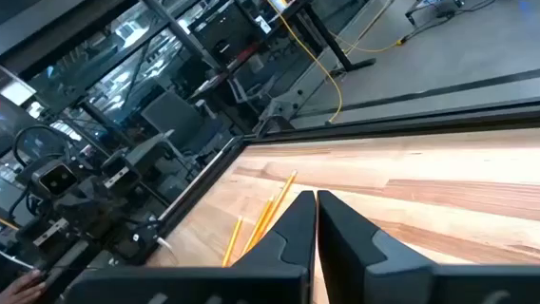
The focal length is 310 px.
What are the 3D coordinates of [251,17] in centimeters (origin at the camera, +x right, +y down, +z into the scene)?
(-13.9, -103.4, 236.0)

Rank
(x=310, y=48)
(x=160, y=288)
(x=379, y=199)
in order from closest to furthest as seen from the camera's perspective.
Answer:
(x=160, y=288) < (x=379, y=199) < (x=310, y=48)

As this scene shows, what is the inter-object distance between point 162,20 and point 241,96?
1229 mm

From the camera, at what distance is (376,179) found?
0.361 m

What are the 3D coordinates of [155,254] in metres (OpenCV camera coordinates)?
(-0.251, 0.225, 0.690)

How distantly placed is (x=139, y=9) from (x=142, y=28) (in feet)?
0.648

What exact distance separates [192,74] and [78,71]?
1.098 m

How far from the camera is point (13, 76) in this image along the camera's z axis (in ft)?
8.670

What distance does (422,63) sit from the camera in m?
2.264

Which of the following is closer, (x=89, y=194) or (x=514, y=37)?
(x=89, y=194)

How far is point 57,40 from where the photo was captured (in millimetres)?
2778

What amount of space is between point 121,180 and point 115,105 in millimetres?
3094

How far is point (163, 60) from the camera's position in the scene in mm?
3451

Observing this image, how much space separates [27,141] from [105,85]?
246.3 centimetres

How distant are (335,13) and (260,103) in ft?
5.073

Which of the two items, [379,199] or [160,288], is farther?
[379,199]

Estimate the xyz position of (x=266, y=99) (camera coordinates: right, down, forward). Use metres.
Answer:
(-0.031, -0.605, 3.533)

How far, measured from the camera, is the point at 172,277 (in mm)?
35

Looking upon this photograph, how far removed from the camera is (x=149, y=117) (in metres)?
3.059

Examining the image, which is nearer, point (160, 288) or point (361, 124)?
point (160, 288)

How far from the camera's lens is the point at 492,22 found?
200.8 centimetres

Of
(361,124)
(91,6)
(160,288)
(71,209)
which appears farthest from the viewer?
(91,6)

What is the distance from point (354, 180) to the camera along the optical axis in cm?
39.1
